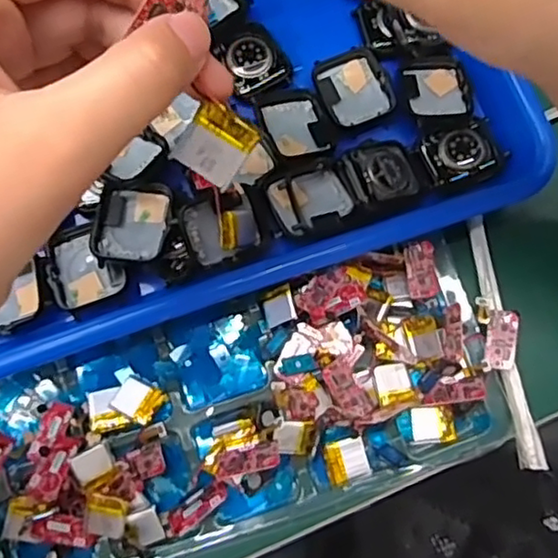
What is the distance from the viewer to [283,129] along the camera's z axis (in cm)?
33.8

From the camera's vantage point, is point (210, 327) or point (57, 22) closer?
point (57, 22)

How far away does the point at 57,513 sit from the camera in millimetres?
307

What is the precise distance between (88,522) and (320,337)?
13.7cm

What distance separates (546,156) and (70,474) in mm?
275

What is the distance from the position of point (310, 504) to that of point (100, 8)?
0.24 metres

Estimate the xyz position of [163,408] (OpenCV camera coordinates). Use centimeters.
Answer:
(-5.6, 6.3, 32.3)

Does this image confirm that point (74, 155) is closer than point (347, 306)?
Yes

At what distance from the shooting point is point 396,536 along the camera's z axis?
0.43 metres

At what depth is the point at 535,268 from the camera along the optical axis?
363mm

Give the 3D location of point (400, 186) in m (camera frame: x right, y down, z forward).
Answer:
(0.062, -0.047, 0.327)

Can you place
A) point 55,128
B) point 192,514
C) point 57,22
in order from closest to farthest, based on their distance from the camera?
point 55,128 < point 57,22 < point 192,514

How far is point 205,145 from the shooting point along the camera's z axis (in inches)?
7.20

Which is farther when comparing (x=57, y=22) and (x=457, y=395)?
(x=457, y=395)

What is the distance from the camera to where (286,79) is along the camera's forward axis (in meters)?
0.34

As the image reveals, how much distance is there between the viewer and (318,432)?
31.4 cm

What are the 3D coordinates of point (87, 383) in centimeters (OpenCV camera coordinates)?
(-9.4, 5.1, 32.5)

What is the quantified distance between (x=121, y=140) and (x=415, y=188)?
211mm

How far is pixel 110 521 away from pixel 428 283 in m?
0.19

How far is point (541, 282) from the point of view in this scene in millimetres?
363

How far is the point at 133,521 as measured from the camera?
12.18 inches

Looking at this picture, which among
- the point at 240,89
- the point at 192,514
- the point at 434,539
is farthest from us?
the point at 434,539

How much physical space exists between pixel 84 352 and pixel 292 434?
0.11 metres
